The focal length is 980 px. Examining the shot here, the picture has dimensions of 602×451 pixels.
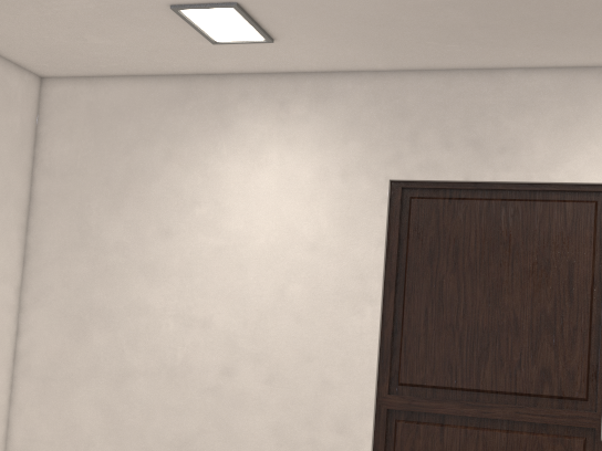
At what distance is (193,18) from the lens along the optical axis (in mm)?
4631

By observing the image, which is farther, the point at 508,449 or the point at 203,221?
the point at 203,221

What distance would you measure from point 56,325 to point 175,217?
95 cm

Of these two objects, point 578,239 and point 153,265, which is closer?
point 578,239

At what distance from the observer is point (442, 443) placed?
4960mm

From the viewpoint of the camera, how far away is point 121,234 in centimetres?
561

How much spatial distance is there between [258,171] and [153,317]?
1.01 meters

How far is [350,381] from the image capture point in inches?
201

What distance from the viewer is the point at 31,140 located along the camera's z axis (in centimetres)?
583

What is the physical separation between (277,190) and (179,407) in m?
1.31

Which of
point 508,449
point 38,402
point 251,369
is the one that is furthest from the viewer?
point 38,402

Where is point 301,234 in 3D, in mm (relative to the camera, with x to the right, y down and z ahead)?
(2, 52, 5293)

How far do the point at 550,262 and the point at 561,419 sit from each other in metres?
0.78

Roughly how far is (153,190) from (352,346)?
57.8 inches

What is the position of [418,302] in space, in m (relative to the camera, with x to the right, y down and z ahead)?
(0.61, 0.40, 5.10)

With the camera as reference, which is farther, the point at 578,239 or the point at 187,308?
the point at 187,308

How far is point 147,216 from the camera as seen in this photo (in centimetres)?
558

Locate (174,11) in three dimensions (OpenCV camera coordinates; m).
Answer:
(-0.58, -0.98, 4.54)

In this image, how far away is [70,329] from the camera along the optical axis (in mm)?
5624

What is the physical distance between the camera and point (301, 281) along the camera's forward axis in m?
5.26

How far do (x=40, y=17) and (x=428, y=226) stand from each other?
7.26ft

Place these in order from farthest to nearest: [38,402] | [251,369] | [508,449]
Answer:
[38,402] → [251,369] → [508,449]

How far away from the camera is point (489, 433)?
4899mm
